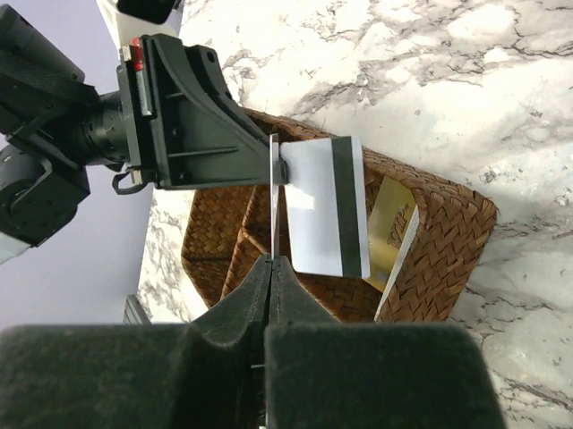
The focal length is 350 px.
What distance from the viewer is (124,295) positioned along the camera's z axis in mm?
836

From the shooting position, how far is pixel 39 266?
71.3cm

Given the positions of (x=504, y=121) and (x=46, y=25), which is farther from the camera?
(x=46, y=25)

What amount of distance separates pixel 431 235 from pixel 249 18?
425mm

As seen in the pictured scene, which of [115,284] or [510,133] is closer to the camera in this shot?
[510,133]

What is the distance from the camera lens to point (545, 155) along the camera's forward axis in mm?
199

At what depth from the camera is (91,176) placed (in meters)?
0.718

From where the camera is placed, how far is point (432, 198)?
176mm

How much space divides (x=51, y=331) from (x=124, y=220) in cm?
82.5

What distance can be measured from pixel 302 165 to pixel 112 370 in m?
0.142

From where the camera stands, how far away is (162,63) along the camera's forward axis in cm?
22.2

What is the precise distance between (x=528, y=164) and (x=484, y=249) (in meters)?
0.057

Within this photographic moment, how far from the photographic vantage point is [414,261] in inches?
7.10

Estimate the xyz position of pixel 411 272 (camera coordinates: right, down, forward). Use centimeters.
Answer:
(6.4, 2.9, 18.2)

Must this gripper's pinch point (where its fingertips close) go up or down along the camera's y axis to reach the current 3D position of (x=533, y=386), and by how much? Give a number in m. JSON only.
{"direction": "down", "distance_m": 0.077}

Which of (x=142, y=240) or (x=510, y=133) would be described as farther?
(x=142, y=240)

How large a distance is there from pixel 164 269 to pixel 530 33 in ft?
2.064

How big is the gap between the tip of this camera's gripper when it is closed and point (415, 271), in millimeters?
82

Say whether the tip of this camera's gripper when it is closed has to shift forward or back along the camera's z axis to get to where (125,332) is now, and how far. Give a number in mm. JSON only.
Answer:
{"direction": "back", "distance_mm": 116}

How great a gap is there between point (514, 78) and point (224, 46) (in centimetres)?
42.8

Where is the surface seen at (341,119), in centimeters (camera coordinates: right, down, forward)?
(4.9, -9.1, 32.6)

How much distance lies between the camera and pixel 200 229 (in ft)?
1.325

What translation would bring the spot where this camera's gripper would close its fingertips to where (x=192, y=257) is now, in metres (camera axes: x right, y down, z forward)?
(-0.106, 0.028, 0.259)

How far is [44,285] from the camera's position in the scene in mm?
729

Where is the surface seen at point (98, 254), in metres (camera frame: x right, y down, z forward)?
(-0.423, 0.082, 0.771)

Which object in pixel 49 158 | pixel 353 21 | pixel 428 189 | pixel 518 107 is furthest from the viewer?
pixel 353 21

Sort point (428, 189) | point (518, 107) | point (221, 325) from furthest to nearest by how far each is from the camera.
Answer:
point (518, 107) > point (428, 189) > point (221, 325)
